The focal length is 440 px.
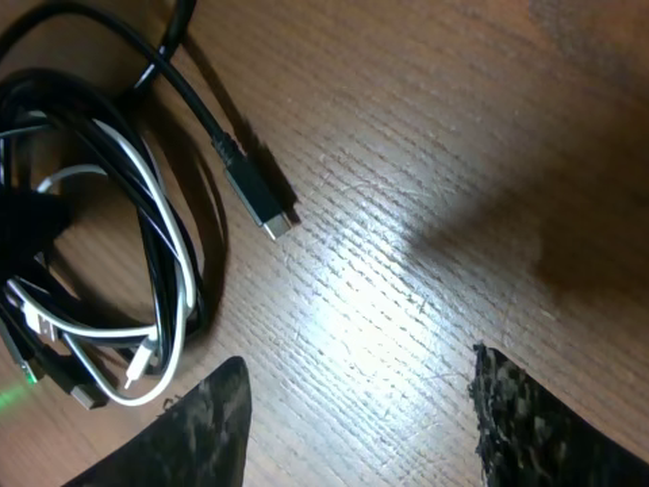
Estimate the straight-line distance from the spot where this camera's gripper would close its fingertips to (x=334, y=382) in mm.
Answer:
54

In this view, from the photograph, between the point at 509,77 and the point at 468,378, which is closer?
the point at 509,77

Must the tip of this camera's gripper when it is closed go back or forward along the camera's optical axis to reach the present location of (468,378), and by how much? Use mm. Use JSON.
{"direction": "forward", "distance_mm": 29}

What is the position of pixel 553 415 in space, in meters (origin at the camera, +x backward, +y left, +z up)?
(-0.068, -0.037, -0.028)

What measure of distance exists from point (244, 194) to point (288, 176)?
15 millimetres

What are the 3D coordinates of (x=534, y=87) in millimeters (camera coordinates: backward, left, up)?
(-99, -49, 36)

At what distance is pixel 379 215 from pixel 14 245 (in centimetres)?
14.0

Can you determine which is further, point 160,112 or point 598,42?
point 160,112

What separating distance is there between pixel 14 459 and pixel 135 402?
0.15 metres

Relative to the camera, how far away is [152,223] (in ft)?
0.51

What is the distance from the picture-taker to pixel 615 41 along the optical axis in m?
0.09

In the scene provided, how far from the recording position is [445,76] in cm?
10.8

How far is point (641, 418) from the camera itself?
0.343 ft

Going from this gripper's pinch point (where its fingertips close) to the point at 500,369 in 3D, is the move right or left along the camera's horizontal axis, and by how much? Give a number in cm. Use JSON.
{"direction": "right", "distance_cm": 2.9}

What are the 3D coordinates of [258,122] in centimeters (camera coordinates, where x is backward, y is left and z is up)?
(-13.7, 2.0, 3.7)

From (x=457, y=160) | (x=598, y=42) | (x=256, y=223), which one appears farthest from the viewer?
(x=256, y=223)

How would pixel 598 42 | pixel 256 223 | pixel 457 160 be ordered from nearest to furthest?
pixel 598 42, pixel 457 160, pixel 256 223

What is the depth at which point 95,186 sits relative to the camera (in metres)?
0.18

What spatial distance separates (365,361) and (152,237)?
0.284 ft

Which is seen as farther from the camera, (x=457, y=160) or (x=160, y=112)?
(x=160, y=112)

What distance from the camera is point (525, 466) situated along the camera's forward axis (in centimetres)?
6.6

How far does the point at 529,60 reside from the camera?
0.321 ft

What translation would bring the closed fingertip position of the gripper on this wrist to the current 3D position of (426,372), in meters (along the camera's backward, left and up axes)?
(-0.035, -0.025, -0.004)

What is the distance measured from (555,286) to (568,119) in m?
0.04

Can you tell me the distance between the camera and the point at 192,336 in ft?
0.57

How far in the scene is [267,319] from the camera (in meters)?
0.15

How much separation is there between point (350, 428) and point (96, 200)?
133 millimetres
